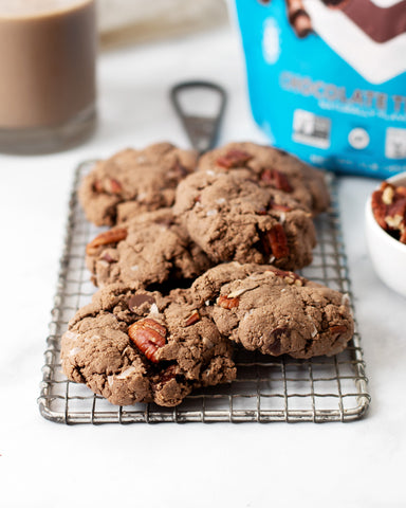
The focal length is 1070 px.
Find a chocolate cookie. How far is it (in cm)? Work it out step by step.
Pixel: (144, 347)
Edge pixels: (63, 339), (231, 354)
Size in the image = √((231 - 63)² + (354 - 339)²) = 169 px
True size ≈ 7.1 cm
Depth = focal length · true size / size in the image = 1070 · 7.1 / 169 = 45.0 cm
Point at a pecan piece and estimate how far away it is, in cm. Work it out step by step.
Pixel: (148, 337)
Edge pixels: (139, 321), (158, 361)
Size in the image = √((158 - 139)² + (361 - 321)²) = 44 px
True size ≈ 1.9 cm
Depth = focal length · true size / size in the image = 1070 · 1.9 / 44 = 46.2 cm
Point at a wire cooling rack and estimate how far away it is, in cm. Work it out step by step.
Pixel: (254, 370)
Edge pixels: (48, 339), (362, 367)
Size in the image = √((362 - 48)² + (367 - 339)²) = 315 px
True size ≈ 13.8 cm
Depth = focal length · true size / size in the image = 1070 · 13.8 / 315 = 46.9 cm
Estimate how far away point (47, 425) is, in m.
0.455
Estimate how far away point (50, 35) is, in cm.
60.1
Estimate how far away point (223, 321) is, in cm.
46.5
